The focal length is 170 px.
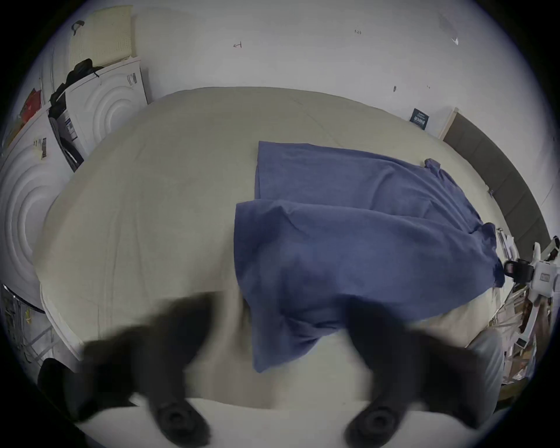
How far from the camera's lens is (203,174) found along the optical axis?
0.23 m

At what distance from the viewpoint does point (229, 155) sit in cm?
25.5

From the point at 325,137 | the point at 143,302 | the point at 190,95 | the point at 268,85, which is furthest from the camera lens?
the point at 268,85

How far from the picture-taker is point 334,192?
0.23 m

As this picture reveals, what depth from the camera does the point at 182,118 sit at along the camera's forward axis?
1.215 feet

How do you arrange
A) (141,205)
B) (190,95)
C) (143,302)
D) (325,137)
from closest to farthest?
(143,302) → (141,205) → (325,137) → (190,95)

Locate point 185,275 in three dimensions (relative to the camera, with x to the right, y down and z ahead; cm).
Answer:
(-9.6, 5.2, 14.5)

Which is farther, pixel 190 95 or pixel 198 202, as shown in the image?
pixel 190 95

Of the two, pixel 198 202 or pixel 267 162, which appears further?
pixel 267 162

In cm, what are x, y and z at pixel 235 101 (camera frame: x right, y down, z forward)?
(-15.7, -43.0, 46.2)

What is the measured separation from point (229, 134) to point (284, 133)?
0.12 metres

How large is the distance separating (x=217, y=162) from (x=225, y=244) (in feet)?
0.49

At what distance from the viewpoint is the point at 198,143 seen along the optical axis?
0.28 meters

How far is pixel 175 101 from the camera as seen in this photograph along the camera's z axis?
532 mm

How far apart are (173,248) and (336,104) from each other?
2.548ft

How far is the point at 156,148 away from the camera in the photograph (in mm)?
271

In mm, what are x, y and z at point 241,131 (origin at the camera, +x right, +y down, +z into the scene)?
(-82, -197, 310)

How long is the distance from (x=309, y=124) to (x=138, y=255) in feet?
1.42

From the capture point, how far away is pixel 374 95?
0.72m

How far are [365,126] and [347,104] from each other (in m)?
0.34

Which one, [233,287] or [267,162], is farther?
[267,162]

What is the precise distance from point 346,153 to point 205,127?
1.050 feet

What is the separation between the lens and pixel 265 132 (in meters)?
0.31
